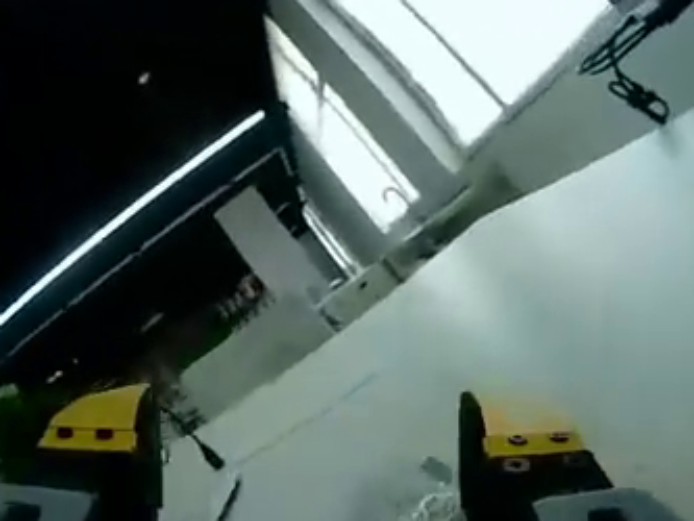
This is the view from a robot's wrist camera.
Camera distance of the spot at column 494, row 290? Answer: 47.9 centimetres
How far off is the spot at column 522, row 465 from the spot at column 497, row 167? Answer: 191.7 centimetres
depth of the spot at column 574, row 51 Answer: 109.6 centimetres
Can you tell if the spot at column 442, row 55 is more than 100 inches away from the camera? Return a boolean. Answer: false
